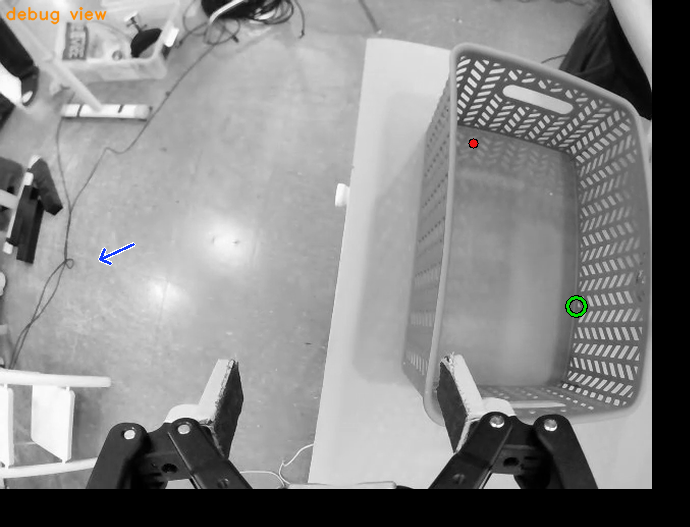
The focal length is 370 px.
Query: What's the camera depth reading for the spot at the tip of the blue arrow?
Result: 49.1 inches.
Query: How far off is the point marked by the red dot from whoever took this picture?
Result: 15.0 inches.
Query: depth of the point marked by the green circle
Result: 13.8 inches.
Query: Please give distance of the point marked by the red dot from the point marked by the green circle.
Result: 8.7 inches.
